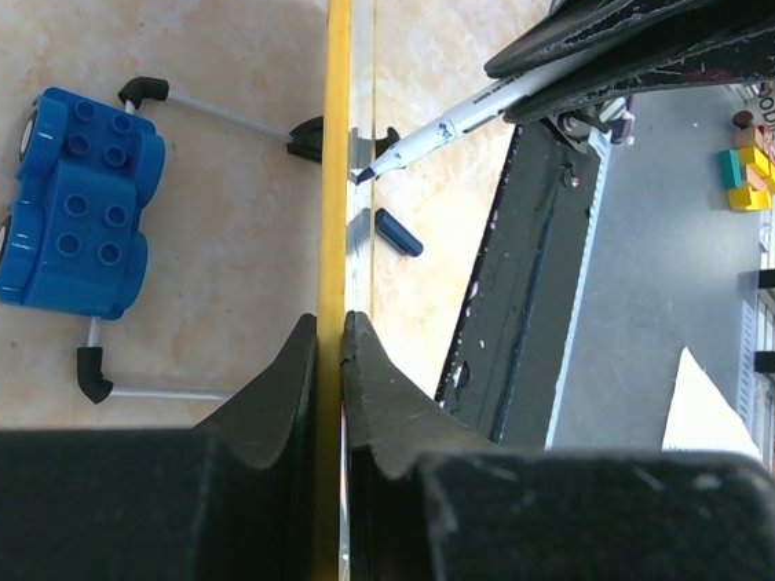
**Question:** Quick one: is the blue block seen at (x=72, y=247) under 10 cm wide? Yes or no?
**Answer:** Yes.

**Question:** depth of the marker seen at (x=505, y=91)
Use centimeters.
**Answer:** 18.9

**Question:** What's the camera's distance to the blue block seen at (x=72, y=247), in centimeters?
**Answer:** 23.5

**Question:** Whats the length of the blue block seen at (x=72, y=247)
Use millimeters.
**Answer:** 91

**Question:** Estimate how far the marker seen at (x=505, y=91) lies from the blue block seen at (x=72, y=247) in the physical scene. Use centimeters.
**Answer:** 17.2

